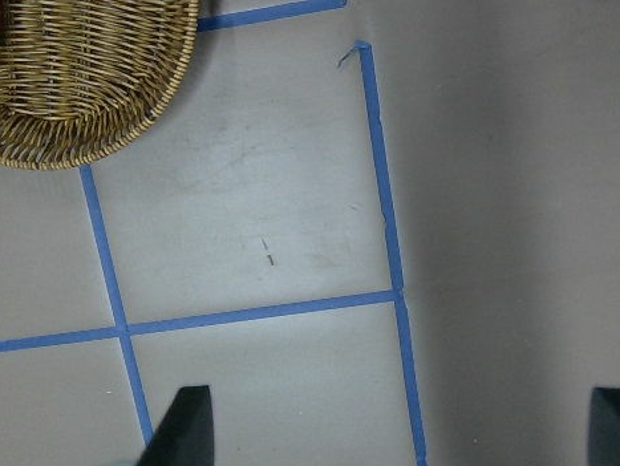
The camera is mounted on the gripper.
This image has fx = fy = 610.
### Is it more than 23cm from the camera to the point at (x=191, y=210)? (yes/no)
Yes

### Compute the norm of the vector from the point at (x=572, y=300) to the point at (x=389, y=5). Measure in centimetres. Leave out the unit.
27.7

### The point at (x=462, y=157) to the point at (x=191, y=210), how far in centimetres? Leave out the unit.
22.1

### Give an estimate of the distance between the point at (x=424, y=221) and the point at (x=323, y=27). Measure in centimetres. Leave out the unit.
17.1

### please estimate depth for the point at (x=421, y=215)
Measure in centimetres. Leave out the unit.
48.8

### Tell me if the point at (x=462, y=157) is nearer to the camera than 20cm. (yes/no)
No

### Estimate the distance between the camera and the point at (x=424, y=221). Measure in centimetres. Leave out the unit.
48.9

### Please tell me the depth of the point at (x=389, y=5) as seen from the camera. Measure in centimetres. Leave out the unit.
45.1

